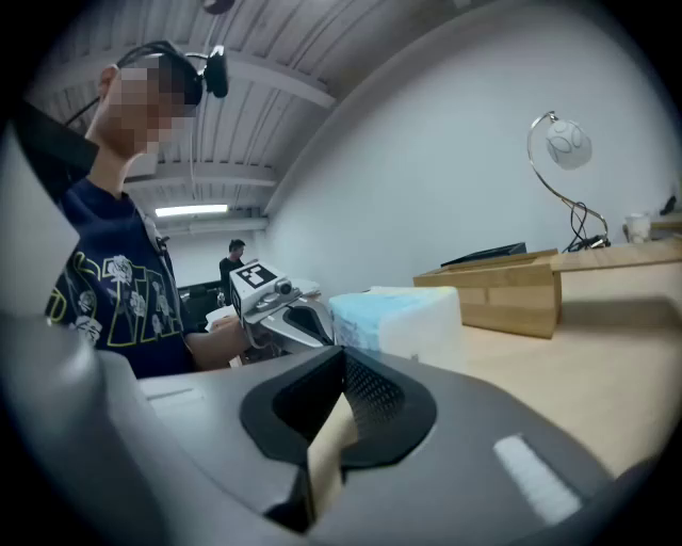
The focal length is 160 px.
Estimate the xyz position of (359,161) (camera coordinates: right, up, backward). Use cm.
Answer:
(18.8, 116.6, -152.3)

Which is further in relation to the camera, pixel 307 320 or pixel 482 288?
pixel 307 320

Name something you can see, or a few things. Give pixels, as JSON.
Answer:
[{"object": "tissue pack", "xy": [399, 317]}]

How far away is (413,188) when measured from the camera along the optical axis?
119.8 centimetres

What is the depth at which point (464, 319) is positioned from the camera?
8.27 inches

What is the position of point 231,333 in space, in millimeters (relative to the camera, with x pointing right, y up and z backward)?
(-229, -130, -283)

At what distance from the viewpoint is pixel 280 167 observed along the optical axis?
2597 mm

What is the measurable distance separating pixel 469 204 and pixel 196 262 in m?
5.094

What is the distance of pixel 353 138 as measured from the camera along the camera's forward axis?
1.512 m

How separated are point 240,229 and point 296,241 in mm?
2052

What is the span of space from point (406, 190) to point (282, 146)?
94.98 inches

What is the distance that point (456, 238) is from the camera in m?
1.044

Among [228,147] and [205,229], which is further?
[205,229]

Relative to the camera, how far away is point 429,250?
121.0cm

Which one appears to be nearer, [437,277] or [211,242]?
[437,277]

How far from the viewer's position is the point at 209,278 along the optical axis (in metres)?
3.349

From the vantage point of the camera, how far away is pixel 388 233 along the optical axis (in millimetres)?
1464

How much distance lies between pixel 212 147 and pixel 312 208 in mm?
2045
